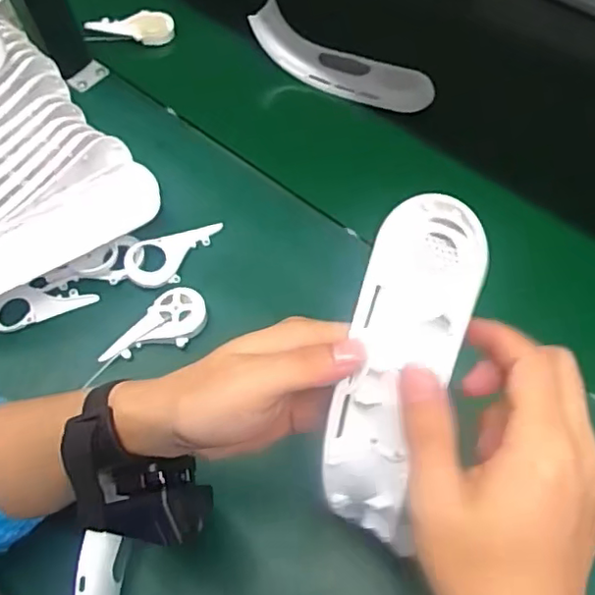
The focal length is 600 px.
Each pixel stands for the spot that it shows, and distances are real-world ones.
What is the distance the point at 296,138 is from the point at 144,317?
0.338 m

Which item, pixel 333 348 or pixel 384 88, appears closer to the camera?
pixel 333 348

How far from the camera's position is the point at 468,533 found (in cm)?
23.2

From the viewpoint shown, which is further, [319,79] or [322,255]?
[319,79]

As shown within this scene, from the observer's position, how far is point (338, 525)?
44.6cm

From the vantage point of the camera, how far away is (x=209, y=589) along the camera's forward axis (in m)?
0.432

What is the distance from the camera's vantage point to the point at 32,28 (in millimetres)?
628

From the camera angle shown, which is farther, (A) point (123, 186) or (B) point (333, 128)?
(B) point (333, 128)

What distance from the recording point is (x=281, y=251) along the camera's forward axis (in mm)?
540

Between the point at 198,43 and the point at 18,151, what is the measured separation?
25.9 centimetres

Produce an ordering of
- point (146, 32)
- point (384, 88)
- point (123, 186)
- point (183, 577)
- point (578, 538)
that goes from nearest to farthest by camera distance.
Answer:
point (578, 538)
point (183, 577)
point (123, 186)
point (384, 88)
point (146, 32)

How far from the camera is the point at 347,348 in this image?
28.3 cm

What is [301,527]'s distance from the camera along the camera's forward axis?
1.472ft

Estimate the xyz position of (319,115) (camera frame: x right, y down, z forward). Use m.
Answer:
(0.026, -0.218, 0.721)

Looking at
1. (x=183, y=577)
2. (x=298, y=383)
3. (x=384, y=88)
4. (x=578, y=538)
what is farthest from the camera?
(x=384, y=88)

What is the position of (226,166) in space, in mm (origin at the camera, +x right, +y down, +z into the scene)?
(-71, -131, 600)

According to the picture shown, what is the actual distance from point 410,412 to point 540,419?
0.050 metres

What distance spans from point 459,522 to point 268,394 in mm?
98

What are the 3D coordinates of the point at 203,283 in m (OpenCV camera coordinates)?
(-0.083, -0.013, 0.532)

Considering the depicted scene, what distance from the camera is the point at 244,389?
0.909ft

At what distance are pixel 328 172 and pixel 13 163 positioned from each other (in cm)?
35.6

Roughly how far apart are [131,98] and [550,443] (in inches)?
22.29

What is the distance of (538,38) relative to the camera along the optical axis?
1.043 meters
